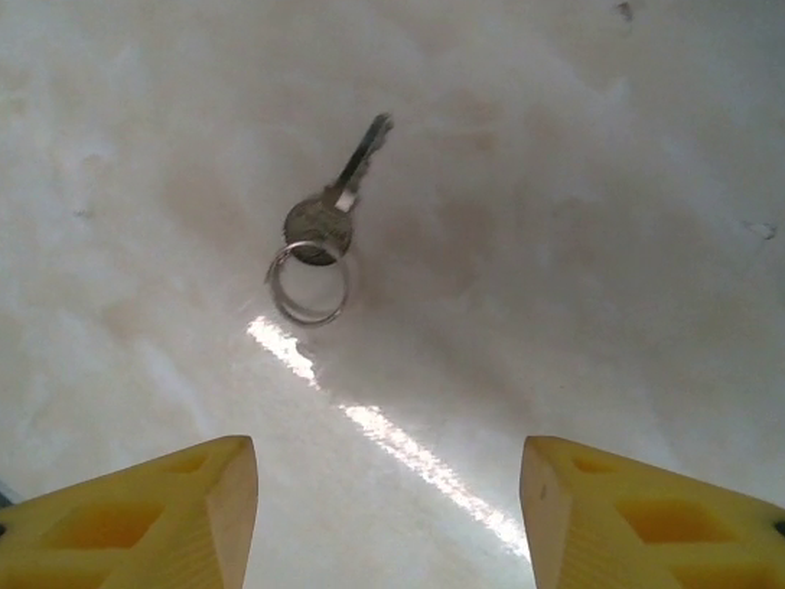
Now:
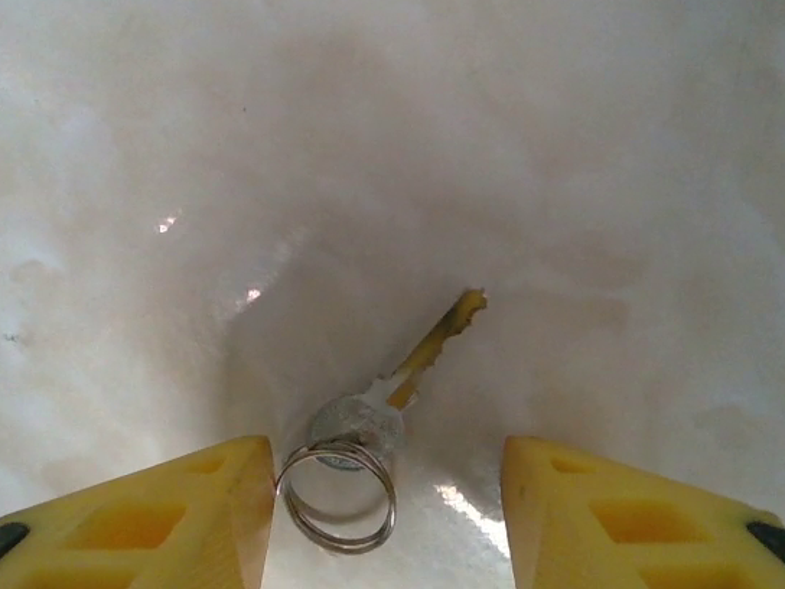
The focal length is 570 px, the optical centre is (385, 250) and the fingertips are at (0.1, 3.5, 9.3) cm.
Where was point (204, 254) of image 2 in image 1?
[209, 137]
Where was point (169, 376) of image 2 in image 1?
[191, 229]
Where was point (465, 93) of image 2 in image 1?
[371, 7]
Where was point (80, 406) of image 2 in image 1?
[128, 259]
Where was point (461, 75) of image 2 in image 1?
out of view
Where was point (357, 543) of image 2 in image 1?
[318, 319]
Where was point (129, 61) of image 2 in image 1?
[155, 12]
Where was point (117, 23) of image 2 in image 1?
out of view
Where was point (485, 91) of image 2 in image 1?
[383, 5]
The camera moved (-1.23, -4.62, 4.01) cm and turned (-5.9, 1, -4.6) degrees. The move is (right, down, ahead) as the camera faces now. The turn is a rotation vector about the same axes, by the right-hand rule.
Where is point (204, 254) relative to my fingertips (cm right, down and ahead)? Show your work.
Same point in image 1: (209, 137)
Lens distortion: small
Corrected for the turn = (209, 137) rotated by (5.9, -1, 4.6) degrees = (205, 59)
Parallax in y = 59 - 254 = -195 px
Pixels from centre = 59 - 250 = -191 px
Depth = (focal length * move down - pixels from centre * move ahead) / parallax = (570 * (-4.62) - (-191) * 4.01) / (-195) = (-2633.4 - (-765.91)) / (-195) = -1867.49 / (-195) = 9.6 cm
Right of the camera = (x - centre x) * depth / focal length = (204 - 385) * 9.6 / 570 = -3.0 cm
Down from the camera = (y - centre y) * depth / focal length = (254 - 250) * 9.6 / 570 = 0.1 cm
From the fingertips = (right, down, depth) - fingertips = (-3.0, 0.1, 9.6) - (0.1, 3.5, 9.3) = (-3.1, -3.4, 0.3) cm
Between the fingers? no
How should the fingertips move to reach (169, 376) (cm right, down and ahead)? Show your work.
Same point in image 1: (191, 229)
Lens distortion: small
Corrected for the turn = (191, 229) rotated by (5.9, -1, 4.6) degrees = (182, 153)
Parallax in y = 153 - 376 = -223 px
Pixels from centre = 153 - 250 = -97 px
Depth = (focal length * move down - pixels from centre * move ahead) / parallax = (570 * (-4.62) - (-97) * 4.01) / (-223) = (-2633.4 - (-388.97)) / (-223) = -2244.43 / (-223) = 10.1 cm
Right of the camera = (x - centre x) * depth / focal length = (169 - 385) * 10.1 / 570 = -3.8 cm
Down from the camera = (y - centre y) * depth / focal length = (376 - 250) * 10.1 / 570 = 2.2 cm
From the fingertips = (right, down, depth) - fingertips = (-3.8, 2.2, 10.1) - (0.1, 3.5, 9.3) = (-3.9, -1.3, 0.8) cm
Between the fingers? maybe
